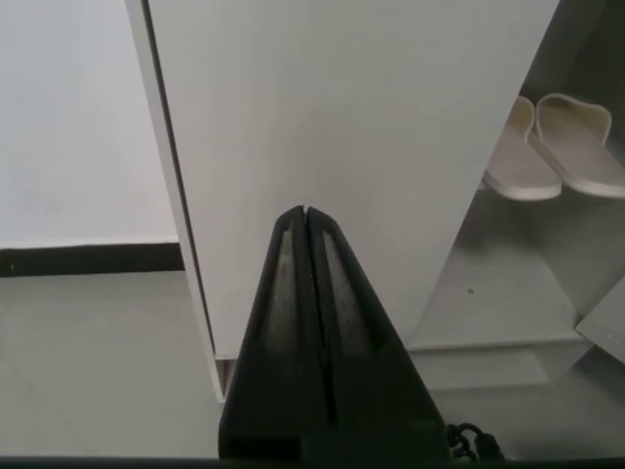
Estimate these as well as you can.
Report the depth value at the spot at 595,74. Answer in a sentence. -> The spot at 595,74 appears at a camera distance of 25.5 in.
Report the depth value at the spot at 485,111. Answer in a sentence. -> The distance from the camera to the spot at 485,111 is 14.0 in.
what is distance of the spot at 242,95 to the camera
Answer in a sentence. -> The depth of the spot at 242,95 is 12.3 in.
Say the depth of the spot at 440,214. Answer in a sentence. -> The distance from the camera to the spot at 440,214 is 17.0 in.
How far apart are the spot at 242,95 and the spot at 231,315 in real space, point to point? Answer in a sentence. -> Going straight from the spot at 242,95 to the spot at 231,315 covers 11.0 in.
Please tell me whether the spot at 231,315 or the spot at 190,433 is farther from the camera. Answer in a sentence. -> For the spot at 231,315 versus the spot at 190,433, the deeper object is the spot at 190,433.
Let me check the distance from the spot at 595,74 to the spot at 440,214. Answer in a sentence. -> distance from the spot at 595,74 to the spot at 440,214 is roughly 15.9 in
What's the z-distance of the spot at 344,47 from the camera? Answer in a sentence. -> Seen from the camera, the spot at 344,47 lies at a depth of 11.9 in.
